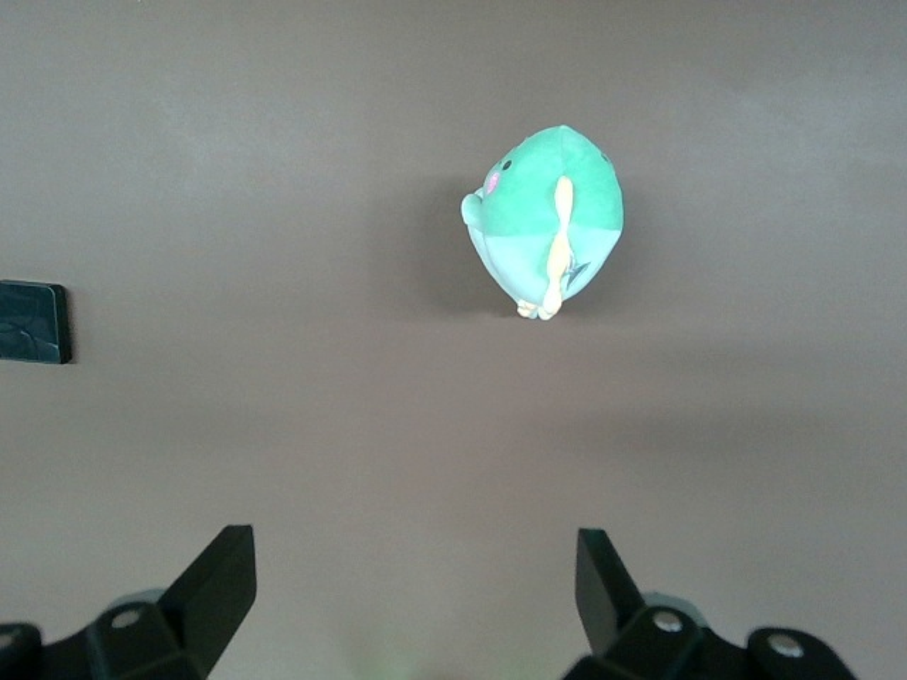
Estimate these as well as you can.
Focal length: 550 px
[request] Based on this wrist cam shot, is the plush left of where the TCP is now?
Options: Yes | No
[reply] No
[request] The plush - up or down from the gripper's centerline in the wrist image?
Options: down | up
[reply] up
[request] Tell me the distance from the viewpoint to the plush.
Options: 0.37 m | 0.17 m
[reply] 0.37 m
